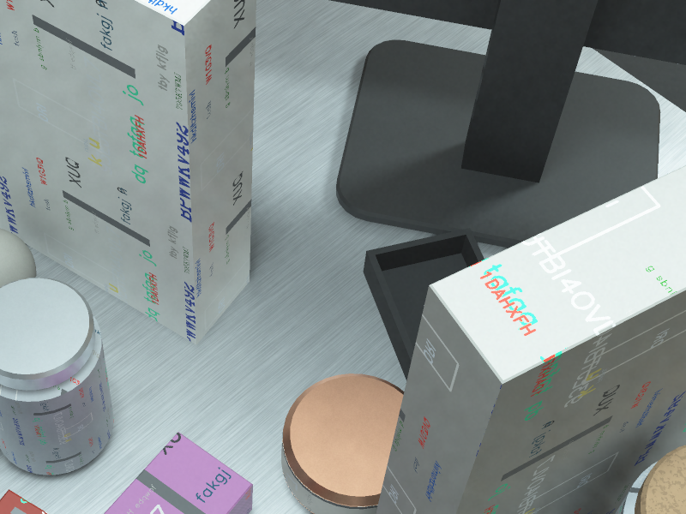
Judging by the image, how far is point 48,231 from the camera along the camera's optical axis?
0.792 m

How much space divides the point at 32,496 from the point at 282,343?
178 millimetres

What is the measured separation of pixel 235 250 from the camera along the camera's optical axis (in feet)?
2.517

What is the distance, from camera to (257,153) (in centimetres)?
88.3

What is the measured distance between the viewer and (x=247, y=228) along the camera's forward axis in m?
0.767

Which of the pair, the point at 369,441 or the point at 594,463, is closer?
the point at 594,463

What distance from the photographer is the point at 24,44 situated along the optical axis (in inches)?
25.63

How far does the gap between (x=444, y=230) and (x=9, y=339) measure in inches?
12.41

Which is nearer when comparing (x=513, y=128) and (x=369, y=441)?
(x=369, y=441)

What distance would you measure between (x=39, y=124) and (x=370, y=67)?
11.82 inches

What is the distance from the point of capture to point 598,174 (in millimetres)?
882

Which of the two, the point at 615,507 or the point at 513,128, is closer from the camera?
the point at 615,507

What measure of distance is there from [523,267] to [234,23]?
0.676 ft

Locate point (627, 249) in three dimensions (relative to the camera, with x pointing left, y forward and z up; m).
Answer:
(-0.113, 0.502, 0.003)

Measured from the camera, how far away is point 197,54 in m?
0.591

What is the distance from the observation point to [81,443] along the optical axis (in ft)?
2.324

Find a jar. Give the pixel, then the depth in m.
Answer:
[51, 378], 0.646 m

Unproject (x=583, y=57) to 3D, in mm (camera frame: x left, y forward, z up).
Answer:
(-184, 962, 152)
